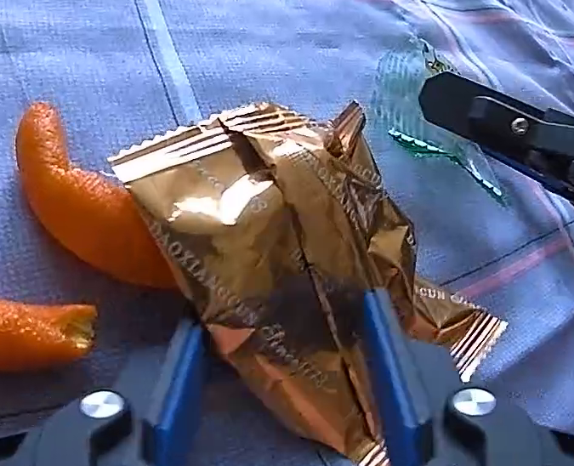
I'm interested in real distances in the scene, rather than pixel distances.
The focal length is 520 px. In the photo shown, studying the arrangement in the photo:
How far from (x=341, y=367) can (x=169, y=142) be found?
64 mm

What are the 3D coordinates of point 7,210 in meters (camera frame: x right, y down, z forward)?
(-0.069, -0.004, 0.116)

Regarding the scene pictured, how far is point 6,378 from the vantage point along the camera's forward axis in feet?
0.327

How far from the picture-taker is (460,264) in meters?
0.184

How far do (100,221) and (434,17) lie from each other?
223 mm

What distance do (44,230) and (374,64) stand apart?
154mm

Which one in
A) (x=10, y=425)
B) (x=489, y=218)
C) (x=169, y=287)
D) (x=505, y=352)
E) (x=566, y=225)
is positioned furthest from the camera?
(x=566, y=225)

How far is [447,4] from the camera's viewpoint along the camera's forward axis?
28.0 centimetres

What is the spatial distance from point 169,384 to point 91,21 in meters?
0.124

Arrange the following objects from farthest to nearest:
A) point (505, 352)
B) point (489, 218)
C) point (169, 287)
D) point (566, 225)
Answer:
point (566, 225)
point (489, 218)
point (505, 352)
point (169, 287)

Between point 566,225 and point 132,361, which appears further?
point 566,225

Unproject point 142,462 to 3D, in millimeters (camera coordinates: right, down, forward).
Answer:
(-22, 36, 74)

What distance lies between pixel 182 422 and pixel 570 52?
0.393 meters

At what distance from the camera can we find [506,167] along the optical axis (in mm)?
229

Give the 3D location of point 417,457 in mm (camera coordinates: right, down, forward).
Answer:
(20, 36, 77)

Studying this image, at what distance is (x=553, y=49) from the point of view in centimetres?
33.0

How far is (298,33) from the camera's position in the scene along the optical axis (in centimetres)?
20.1

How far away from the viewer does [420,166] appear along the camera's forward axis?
198 millimetres

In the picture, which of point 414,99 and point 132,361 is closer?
point 132,361

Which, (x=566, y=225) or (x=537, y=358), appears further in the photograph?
(x=566, y=225)

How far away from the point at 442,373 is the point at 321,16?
17.1cm

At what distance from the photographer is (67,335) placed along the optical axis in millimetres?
101

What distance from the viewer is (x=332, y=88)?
0.195 m
